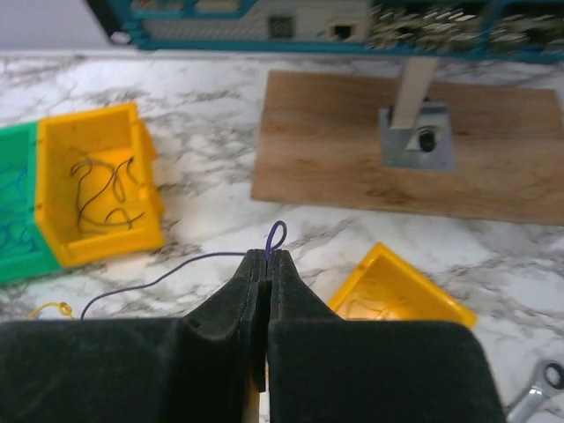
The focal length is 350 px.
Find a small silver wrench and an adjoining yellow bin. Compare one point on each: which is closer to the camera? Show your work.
Small silver wrench: at (543, 388), depth ≈ 37.0 cm
Adjoining yellow bin: at (99, 206), depth ≈ 45.7 cm
Depths: 37.0 < 45.7
Answer: small silver wrench
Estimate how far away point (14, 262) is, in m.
0.388
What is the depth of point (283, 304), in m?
0.087
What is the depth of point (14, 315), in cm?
40.9
